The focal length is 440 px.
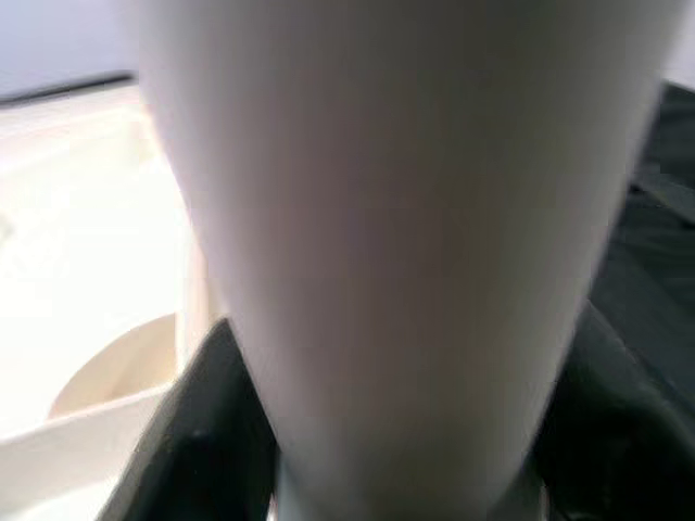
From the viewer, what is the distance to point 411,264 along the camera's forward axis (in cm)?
4.8

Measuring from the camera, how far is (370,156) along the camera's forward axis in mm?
43

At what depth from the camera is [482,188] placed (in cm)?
4.4

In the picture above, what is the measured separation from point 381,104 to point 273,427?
4.6cm

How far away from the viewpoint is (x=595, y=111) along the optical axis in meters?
0.04

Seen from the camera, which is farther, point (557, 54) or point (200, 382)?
point (200, 382)

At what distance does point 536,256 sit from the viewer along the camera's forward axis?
50 millimetres

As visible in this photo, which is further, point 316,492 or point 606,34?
point 316,492

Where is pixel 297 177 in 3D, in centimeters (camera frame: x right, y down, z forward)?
(-0.5, -0.8, 4.5)

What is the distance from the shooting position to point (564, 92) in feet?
0.14

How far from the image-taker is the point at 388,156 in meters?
0.04

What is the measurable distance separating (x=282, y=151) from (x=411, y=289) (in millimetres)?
20

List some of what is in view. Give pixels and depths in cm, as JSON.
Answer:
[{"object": "leg", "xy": [402, 240], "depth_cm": 4.7}]

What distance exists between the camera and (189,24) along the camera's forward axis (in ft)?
0.14

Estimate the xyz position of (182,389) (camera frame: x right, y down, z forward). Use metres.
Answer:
(-0.023, 0.018, 0.061)

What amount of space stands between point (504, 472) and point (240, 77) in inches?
2.29
